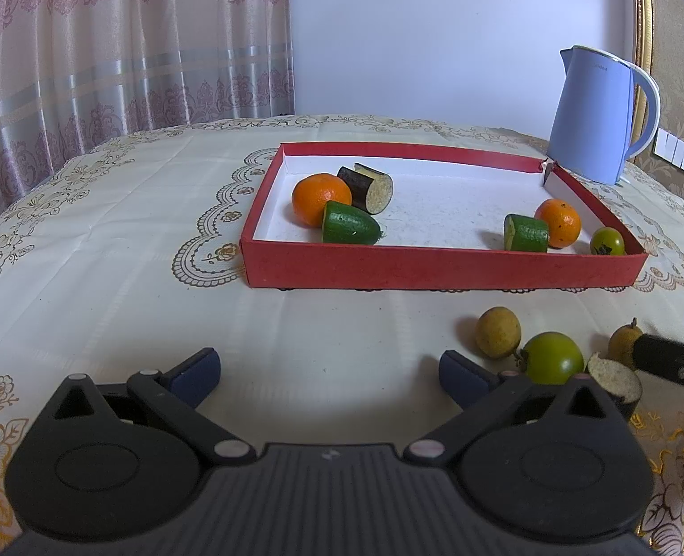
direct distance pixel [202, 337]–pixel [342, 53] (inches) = 46.9
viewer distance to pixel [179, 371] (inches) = 4.1
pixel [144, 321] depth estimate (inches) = 6.6
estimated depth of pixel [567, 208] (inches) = 8.9
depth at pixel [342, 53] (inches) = 39.5
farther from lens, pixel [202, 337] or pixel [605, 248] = pixel [605, 248]
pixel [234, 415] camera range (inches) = 5.1
